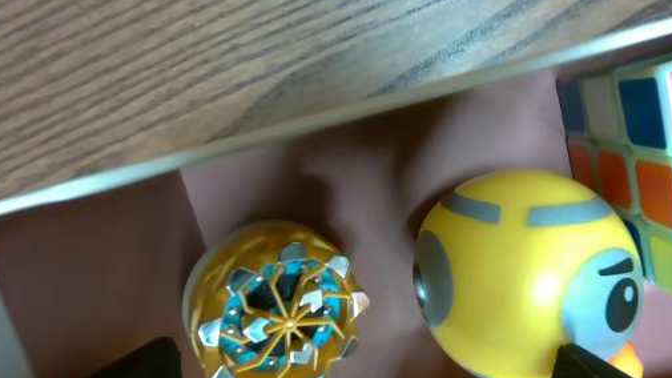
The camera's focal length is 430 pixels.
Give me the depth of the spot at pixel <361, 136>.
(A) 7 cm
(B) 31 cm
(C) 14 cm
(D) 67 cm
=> C
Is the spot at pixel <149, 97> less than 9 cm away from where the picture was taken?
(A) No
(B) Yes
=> A
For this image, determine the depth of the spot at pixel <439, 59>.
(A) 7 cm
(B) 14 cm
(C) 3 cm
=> B
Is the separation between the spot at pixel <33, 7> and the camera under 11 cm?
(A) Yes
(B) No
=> B
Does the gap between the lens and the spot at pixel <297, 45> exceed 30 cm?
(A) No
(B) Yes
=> A
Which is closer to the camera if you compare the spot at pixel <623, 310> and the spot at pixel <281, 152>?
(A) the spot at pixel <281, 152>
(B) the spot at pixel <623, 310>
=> B
